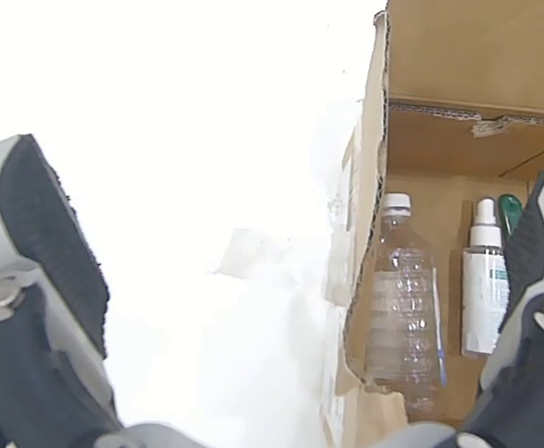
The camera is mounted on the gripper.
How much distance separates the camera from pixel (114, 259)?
46.2 cm
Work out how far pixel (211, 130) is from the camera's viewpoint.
47.4 cm
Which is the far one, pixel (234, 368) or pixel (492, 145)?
Pixel (234, 368)
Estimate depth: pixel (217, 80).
47.9 cm
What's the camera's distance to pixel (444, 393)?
42.8 cm
